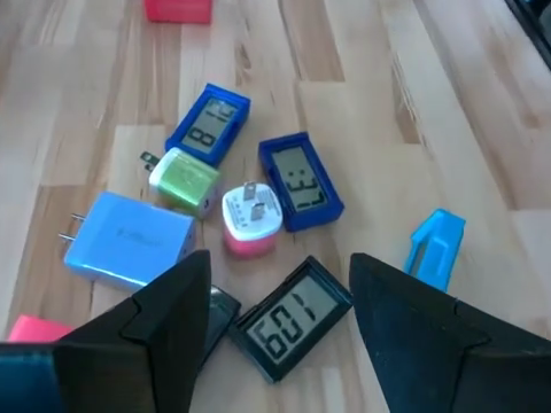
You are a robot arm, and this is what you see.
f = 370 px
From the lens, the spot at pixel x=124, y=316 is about 6.6 centimeters away.
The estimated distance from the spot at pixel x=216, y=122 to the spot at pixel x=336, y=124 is 9.3 centimeters.
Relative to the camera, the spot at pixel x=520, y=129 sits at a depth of 30.9 centimeters.
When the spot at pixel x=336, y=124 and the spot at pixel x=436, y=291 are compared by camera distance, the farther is the spot at pixel x=336, y=124.
